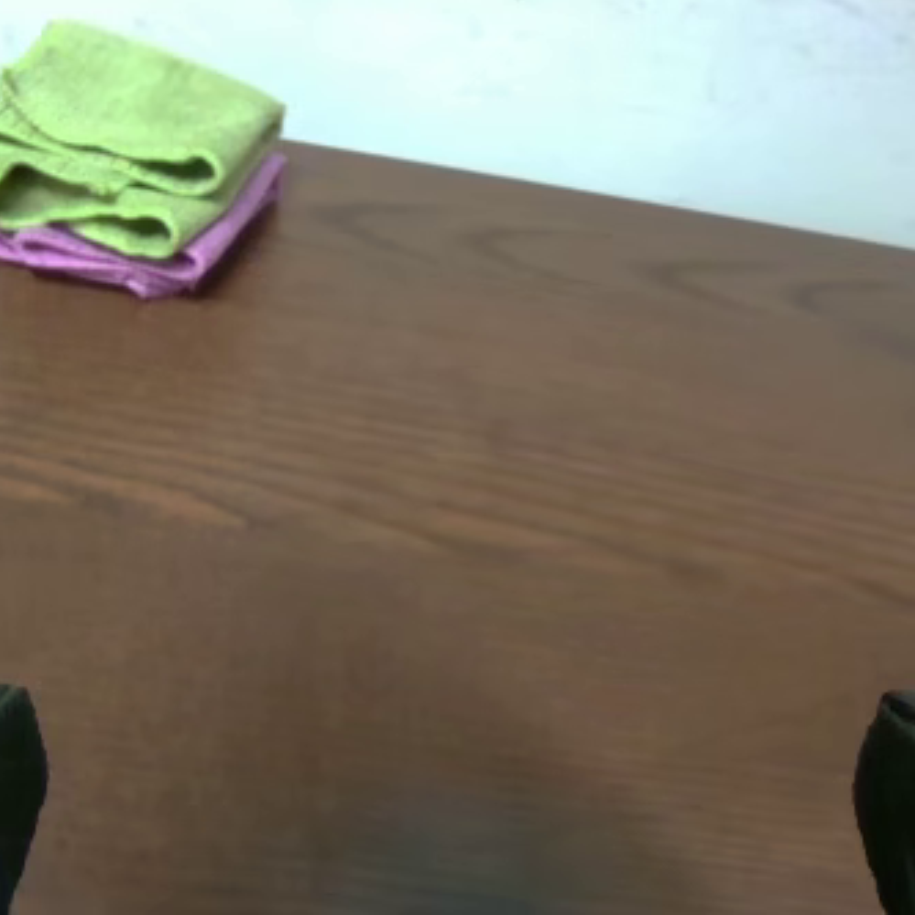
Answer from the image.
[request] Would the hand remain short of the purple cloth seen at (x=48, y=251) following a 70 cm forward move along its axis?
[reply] no
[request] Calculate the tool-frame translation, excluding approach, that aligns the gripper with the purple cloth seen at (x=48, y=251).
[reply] 182 mm to the left; 38 mm down
